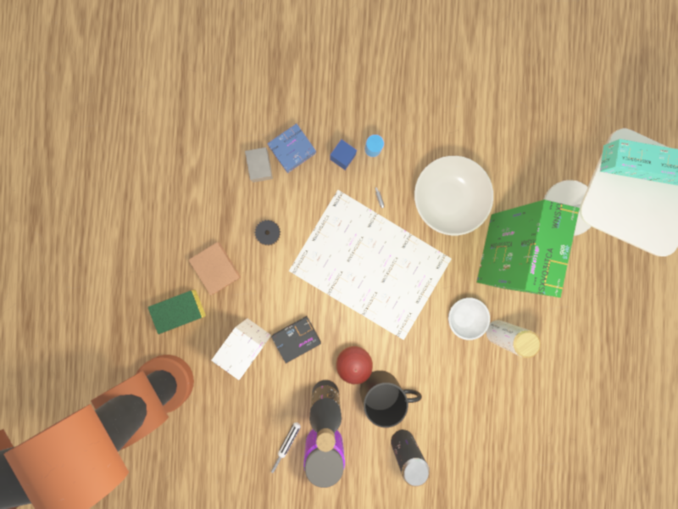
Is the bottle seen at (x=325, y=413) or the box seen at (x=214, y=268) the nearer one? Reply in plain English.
Out of the bottle seen at (x=325, y=413) and the box seen at (x=214, y=268), closest to the camera is the bottle.
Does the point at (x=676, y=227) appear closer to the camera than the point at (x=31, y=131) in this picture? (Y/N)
Y
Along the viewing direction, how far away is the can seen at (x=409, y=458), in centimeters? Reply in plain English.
In this image, the depth of the can seen at (x=409, y=458) is roughly 73.4 cm.
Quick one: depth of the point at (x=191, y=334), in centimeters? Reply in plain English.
The point at (x=191, y=334) is at a depth of 84.6 cm.
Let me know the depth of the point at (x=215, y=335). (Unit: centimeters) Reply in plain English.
The estimated depth of the point at (x=215, y=335) from the camera is 84.8 cm.
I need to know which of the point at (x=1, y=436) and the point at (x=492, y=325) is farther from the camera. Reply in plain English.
Between the point at (x=492, y=325) and the point at (x=1, y=436), the one that lies farther from the camera is the point at (x=492, y=325).
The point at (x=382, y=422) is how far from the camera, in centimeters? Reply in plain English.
Measured from the camera, the point at (x=382, y=422) is 78.6 cm away.
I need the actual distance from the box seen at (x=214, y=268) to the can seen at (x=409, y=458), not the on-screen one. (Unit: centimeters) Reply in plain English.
Measured point to point, the box seen at (x=214, y=268) and the can seen at (x=409, y=458) are 54.2 cm apart.
